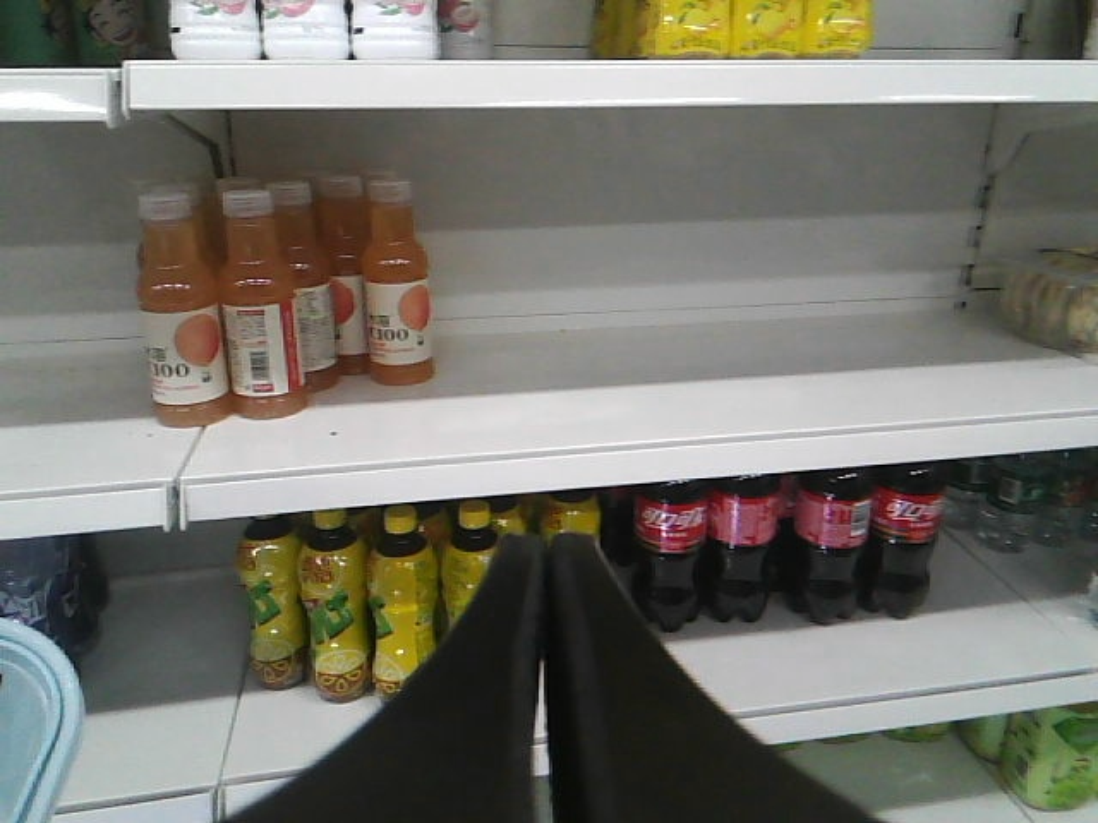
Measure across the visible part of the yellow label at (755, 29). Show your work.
Actual size ≈ 5.7 cm
Edges: (731, 29), (800, 29)
Apparent size = 800 - 731 = 69 px
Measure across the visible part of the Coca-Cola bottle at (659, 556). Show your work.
Actual size ≈ 6.4 cm
Edges: (637, 556), (697, 556)
Apparent size = 697 - 637 = 60 px
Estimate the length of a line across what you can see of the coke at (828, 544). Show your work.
Actual size ≈ 6.6 cm
Edges: (798, 543), (861, 547)
Apparent size = √((861 - 798)² + (547 - 543)²) = 63 px
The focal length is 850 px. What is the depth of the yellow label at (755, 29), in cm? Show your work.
Distance from the camera = focal length × actual size / apparent size = 850 × 5.7 / 69 = 70.2 cm
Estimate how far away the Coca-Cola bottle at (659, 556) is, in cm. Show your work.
Distance from the camera = focal length × actual size / apparent size = 850 × 6.4 / 60 = 90.7 cm
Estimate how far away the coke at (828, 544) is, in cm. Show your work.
Distance from the camera = focal length × actual size / apparent size = 850 × 6.6 / 63 = 89.0 cm
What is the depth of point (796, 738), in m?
0.840
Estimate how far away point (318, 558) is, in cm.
79.3
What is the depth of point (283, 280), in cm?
73.2
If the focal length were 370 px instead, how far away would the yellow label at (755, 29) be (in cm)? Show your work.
Distance from the camera = focal length × actual size / apparent size = 370 × 5.7 / 69 = 30.6 cm
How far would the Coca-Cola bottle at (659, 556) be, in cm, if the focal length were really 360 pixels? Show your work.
Distance from the camera = focal length × actual size / apparent size = 360 × 6.4 / 60 = 38.4 cm
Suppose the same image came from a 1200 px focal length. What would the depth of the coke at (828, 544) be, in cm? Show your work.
Distance from the camera = focal length × actual size / apparent size = 1200 × 6.6 / 63 = 125.7 cm
